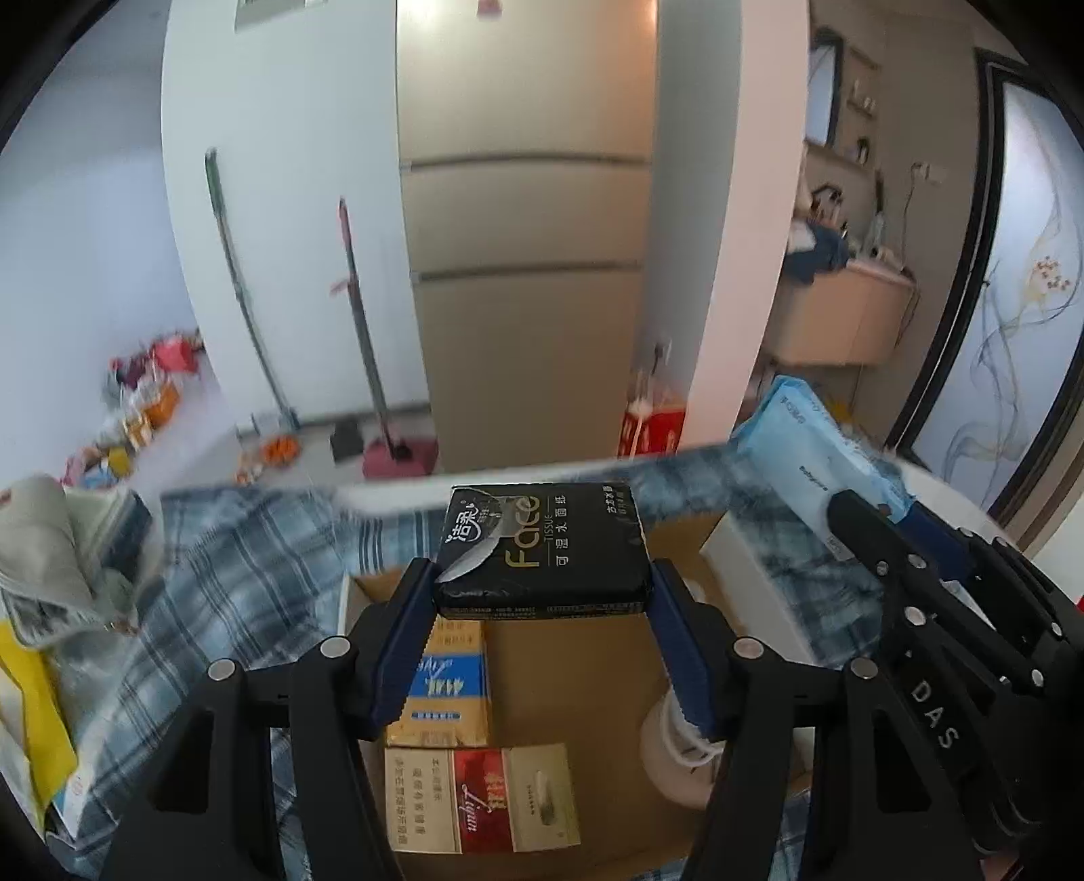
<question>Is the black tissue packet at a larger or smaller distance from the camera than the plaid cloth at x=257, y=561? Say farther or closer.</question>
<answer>closer</answer>
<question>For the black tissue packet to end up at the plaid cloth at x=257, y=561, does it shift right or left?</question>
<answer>left</answer>
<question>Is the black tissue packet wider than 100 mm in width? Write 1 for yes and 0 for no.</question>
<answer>0</answer>
